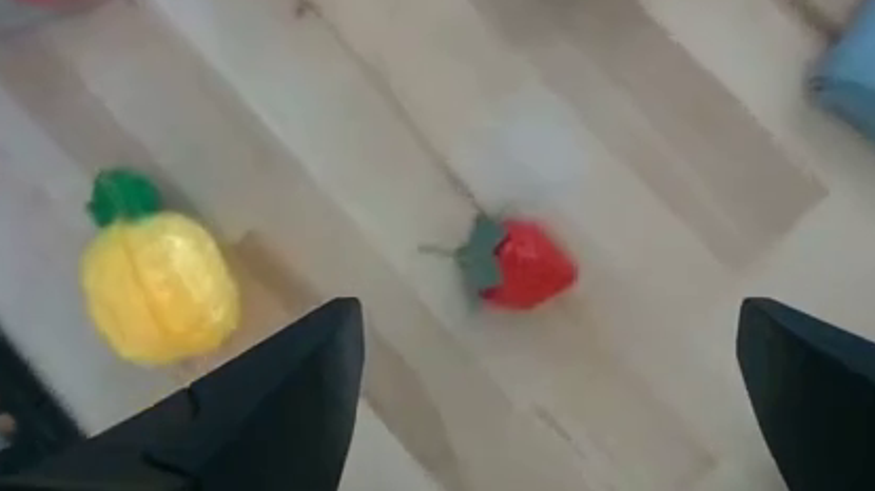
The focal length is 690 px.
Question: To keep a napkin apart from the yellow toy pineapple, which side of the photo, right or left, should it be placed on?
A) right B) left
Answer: A

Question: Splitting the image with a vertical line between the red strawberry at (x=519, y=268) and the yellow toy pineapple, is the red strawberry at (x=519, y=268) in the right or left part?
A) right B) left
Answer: A

